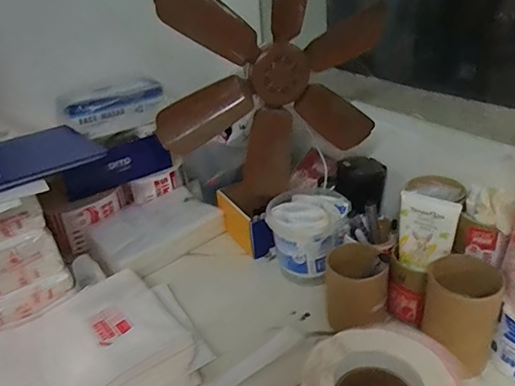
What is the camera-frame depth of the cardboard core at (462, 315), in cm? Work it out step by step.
Edges: (470, 255), (470, 376)
Actual span across the line of sight ≈ 14.5 cm
Apparent span = 376 − 255 = 121 px
Focal length ≈ 450 px
Distance = focal length × actual span / apparent span = 450 × 14.5 / 121 = 53.9 cm
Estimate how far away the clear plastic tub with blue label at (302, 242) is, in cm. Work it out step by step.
Edges: (308, 188), (308, 284)
Actual span across the line of sight ≈ 15.9 cm
Apparent span = 284 − 188 = 96 px
Distance = focal length × actual span / apparent span = 450 × 15.9 / 96 = 74.5 cm
